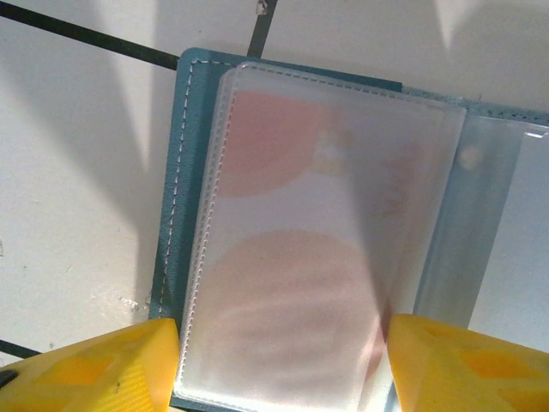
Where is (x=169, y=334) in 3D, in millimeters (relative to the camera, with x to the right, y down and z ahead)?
(-27, 32, 87)

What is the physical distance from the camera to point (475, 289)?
91 mm

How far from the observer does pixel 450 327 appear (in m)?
0.079

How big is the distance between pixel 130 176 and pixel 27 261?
4.3 cm

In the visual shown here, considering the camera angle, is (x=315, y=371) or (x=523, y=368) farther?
(x=315, y=371)

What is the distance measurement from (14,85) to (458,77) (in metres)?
0.126

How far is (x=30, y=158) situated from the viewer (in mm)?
100

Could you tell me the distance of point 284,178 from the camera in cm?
8.9

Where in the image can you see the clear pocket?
[343, 129]

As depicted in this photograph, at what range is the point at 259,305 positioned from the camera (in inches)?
3.68

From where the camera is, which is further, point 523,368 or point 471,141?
point 471,141

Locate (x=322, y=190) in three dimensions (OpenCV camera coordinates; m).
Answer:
(0.013, -0.005, 0.089)

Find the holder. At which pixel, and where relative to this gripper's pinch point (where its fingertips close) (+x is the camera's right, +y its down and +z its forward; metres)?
(176, 172), offset (-0.030, -0.045, 0.003)

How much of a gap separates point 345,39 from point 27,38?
3.54 inches

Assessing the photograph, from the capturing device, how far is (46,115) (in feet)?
0.323

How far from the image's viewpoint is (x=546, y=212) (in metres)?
0.090

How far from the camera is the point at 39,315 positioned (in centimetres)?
10.7
